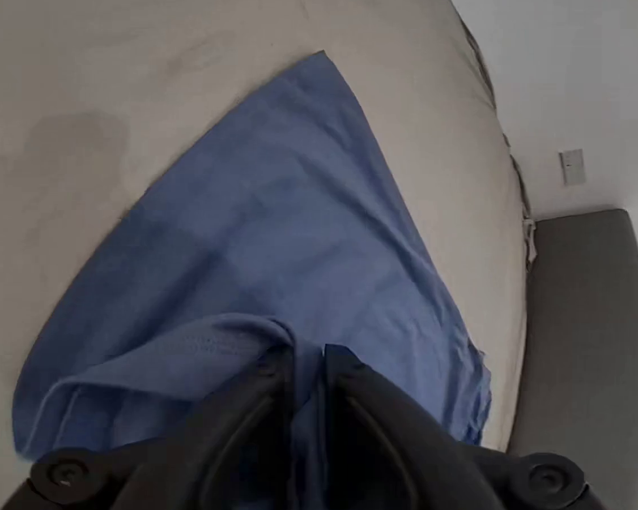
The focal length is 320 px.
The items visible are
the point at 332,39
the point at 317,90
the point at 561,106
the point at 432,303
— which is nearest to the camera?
the point at 317,90

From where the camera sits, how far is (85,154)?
11.7 centimetres

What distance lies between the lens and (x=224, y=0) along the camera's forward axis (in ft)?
0.56

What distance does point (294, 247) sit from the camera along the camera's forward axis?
0.20 m

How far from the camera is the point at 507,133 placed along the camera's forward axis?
42.29 inches

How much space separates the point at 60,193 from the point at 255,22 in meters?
0.18

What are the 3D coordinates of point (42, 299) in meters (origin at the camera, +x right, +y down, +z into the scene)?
(-0.116, 0.023, 0.103)

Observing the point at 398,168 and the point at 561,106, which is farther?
the point at 561,106

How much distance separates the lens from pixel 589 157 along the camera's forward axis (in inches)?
37.73

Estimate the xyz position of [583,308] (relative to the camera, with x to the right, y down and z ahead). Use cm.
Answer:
(95.7, 23.1, 91.3)

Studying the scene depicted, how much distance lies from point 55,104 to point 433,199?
40.4 centimetres

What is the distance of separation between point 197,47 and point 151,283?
0.463 ft

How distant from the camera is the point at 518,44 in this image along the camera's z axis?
789 mm

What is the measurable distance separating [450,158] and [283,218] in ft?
1.26

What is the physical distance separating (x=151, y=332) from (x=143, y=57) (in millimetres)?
142

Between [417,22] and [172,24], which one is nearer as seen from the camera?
[172,24]

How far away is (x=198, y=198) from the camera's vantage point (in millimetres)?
160

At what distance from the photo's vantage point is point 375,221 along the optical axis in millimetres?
254

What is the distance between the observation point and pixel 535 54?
784mm

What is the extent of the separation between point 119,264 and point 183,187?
53 mm

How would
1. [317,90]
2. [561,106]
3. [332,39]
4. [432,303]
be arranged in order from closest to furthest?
1. [317,90]
2. [332,39]
3. [432,303]
4. [561,106]

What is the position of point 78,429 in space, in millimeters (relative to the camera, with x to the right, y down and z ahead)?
(-99, 78, 99)

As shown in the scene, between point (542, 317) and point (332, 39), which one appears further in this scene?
point (542, 317)
